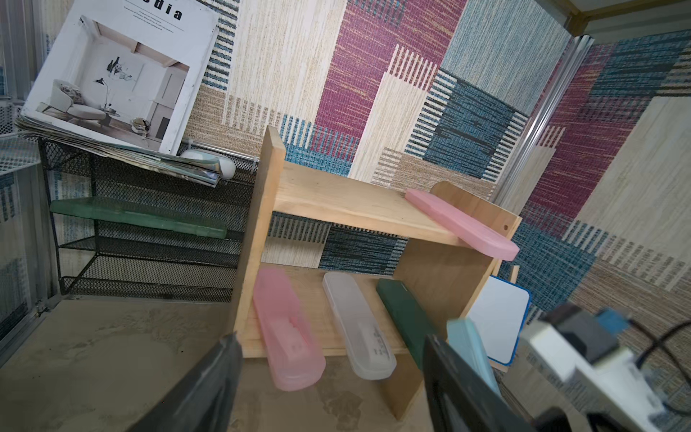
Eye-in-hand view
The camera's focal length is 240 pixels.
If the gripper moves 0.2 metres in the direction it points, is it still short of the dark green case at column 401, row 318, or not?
yes

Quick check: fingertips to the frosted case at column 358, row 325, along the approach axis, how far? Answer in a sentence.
The gripper's remaining advance to be level with the frosted case at column 358, row 325 is 0.226 metres.

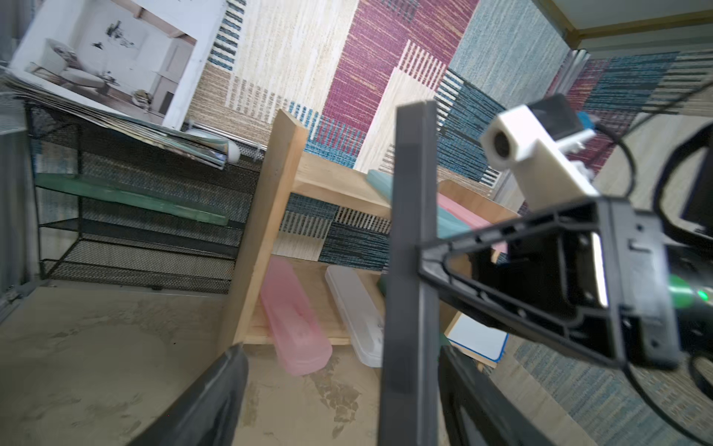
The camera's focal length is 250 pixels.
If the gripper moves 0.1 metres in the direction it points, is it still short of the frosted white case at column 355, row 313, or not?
yes

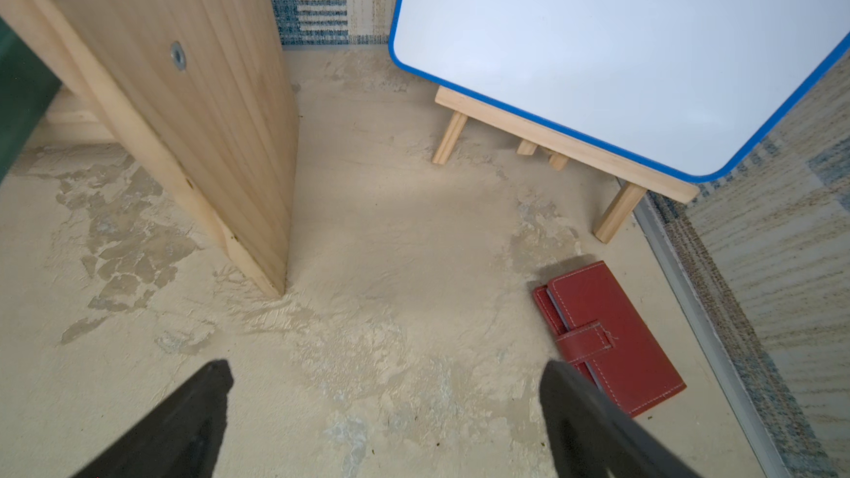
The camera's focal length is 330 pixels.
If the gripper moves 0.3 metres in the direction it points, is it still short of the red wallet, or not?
no

